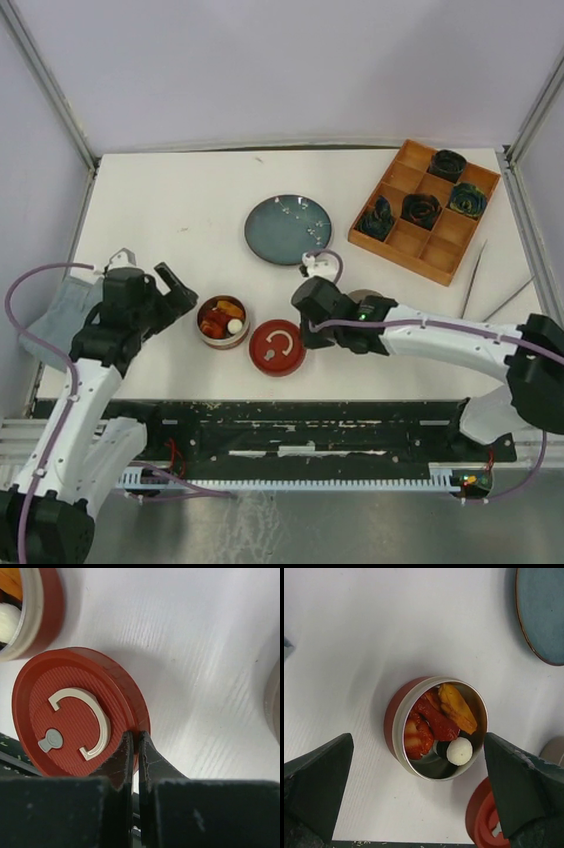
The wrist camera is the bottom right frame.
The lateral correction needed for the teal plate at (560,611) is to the right.
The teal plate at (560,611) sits 36.9 centimetres from the camera.
